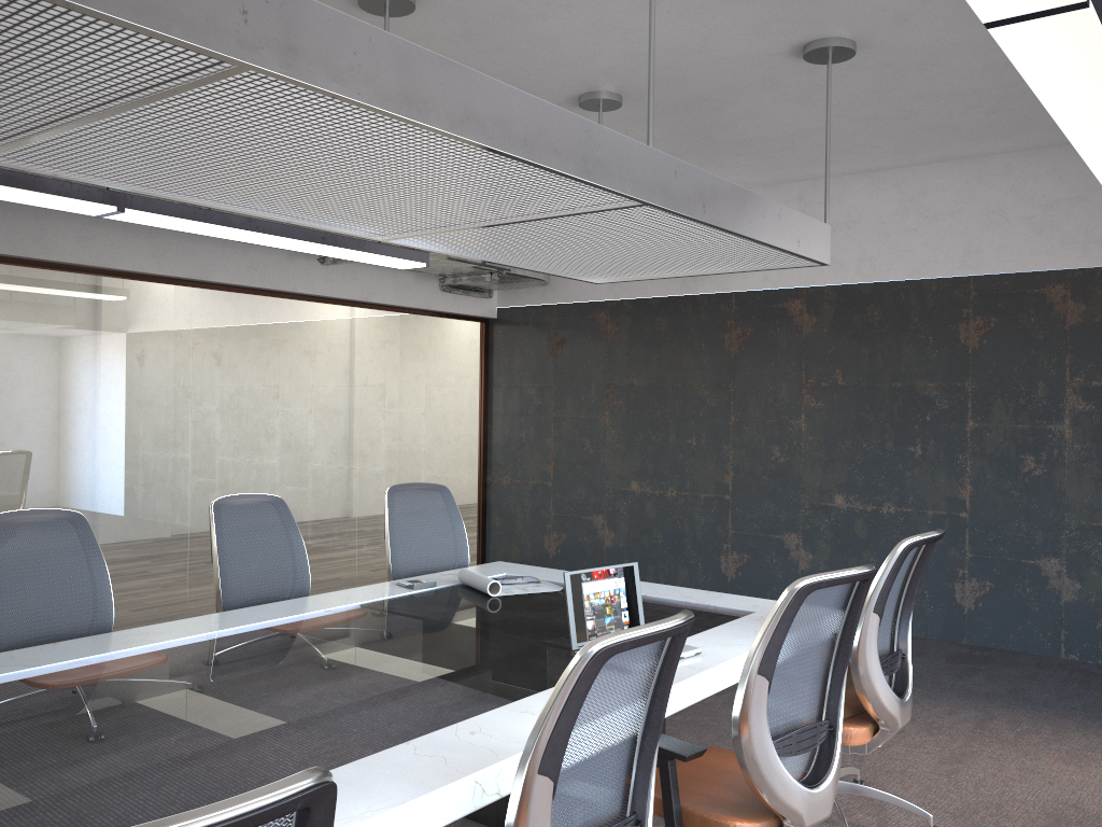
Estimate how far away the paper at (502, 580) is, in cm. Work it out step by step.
Edge pixels: (457, 576), (561, 589)
Actual span ≈ 48.5 cm
Span in the image = sqrt((561 - 457)^2 + (589 - 576)^2) = 105 px
Focal length ≈ 950 px
Depth = focal length * actual span / span in the image = 950 * 48.5 / 105 = 438.8 cm
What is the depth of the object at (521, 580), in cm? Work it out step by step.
Edge pixels: (496, 579), (540, 579)
Actual span ≈ 20.7 cm
Span in the image = 540 - 496 = 44 px
Depth = focal length * actual span / span in the image = 950 * 20.7 / 44 = 446.9 cm
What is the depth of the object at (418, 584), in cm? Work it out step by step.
Edge pixels: (397, 584), (436, 584)
Actual span ≈ 18.1 cm
Span in the image = 436 - 397 = 39 px
Depth = focal length * actual span / span in the image = 950 * 18.1 / 39 = 440.9 cm
